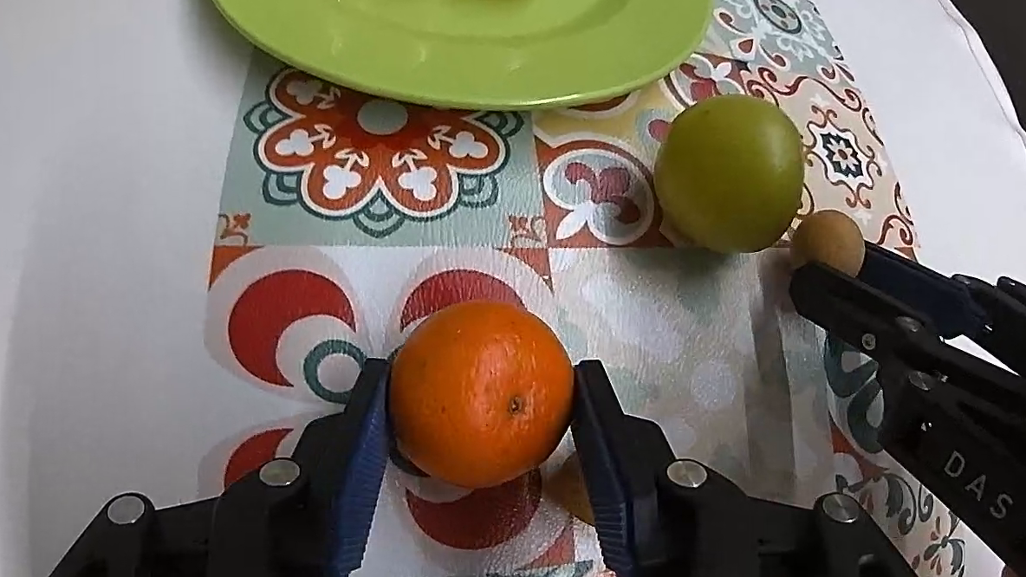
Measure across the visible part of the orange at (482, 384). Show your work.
Physical size ≈ 4.0 cm
Edges: (476, 490), (487, 299)
Size in pixels = √((487 − 476)² + (490 − 299)²) = 191 px
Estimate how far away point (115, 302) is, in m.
0.129
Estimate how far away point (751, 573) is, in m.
0.053
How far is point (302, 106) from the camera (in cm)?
16.5
